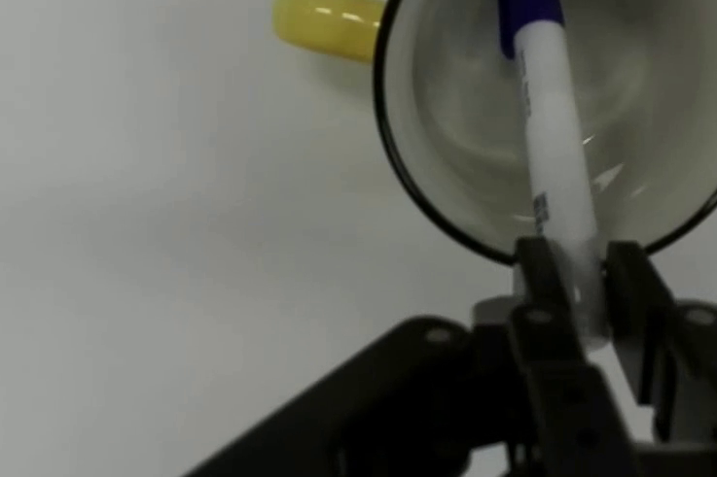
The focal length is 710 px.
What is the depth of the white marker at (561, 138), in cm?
18.4
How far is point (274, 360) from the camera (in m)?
0.282
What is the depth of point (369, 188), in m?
0.263
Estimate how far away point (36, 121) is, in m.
0.252
